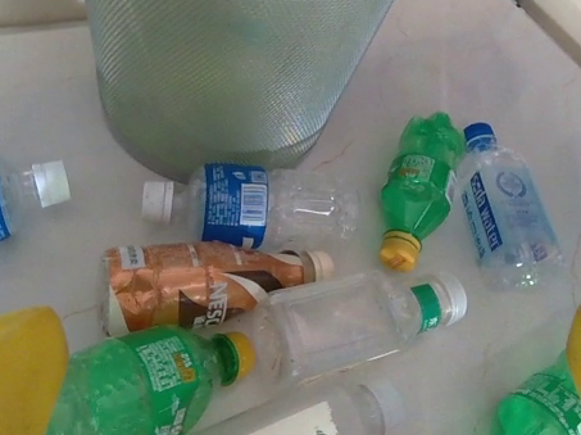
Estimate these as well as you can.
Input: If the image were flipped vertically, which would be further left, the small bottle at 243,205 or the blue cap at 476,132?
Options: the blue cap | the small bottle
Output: the small bottle
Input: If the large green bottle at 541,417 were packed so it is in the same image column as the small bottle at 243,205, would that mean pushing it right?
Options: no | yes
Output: no
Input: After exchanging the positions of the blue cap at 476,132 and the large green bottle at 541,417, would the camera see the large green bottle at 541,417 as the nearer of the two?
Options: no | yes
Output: no
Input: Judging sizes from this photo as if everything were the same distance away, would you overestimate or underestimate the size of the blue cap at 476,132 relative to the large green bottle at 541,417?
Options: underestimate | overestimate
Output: underestimate
